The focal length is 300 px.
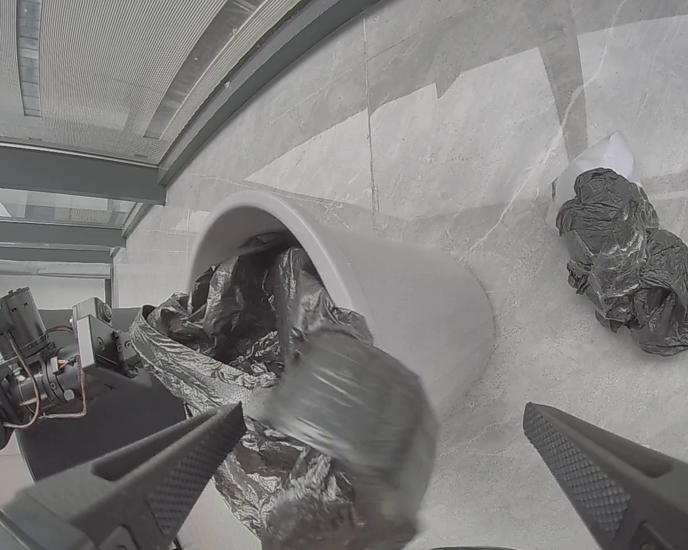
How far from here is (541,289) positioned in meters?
0.25

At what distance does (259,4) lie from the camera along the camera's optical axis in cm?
45.7

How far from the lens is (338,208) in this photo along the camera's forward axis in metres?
0.45

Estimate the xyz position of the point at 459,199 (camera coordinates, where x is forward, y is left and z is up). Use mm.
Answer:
(312, -129, 85)

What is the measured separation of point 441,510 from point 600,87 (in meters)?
0.54

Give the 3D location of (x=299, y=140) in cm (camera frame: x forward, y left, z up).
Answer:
(52.2, 8.6, 24.9)

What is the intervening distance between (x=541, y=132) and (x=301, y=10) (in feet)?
1.76

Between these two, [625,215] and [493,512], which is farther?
[493,512]

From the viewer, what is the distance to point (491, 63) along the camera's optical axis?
10.65 inches

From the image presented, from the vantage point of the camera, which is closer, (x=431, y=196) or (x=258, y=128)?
(x=431, y=196)

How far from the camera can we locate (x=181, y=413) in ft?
1.29

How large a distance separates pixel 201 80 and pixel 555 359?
3.149 feet

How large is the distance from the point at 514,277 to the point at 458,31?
322mm

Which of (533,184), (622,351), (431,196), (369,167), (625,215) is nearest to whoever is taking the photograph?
(625,215)

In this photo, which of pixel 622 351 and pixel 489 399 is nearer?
pixel 622 351

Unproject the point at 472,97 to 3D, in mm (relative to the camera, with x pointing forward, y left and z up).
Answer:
(292, -146, 208)

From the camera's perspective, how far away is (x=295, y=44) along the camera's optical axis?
50.0 centimetres

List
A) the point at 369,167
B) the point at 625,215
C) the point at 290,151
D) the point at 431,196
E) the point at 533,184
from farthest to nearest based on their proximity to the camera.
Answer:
the point at 290,151
the point at 369,167
the point at 431,196
the point at 533,184
the point at 625,215

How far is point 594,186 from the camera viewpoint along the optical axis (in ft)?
0.52

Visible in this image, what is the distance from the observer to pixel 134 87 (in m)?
0.65

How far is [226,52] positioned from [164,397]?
28.90 inches

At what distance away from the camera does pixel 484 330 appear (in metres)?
0.26

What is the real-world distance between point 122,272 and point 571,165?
306.5 cm
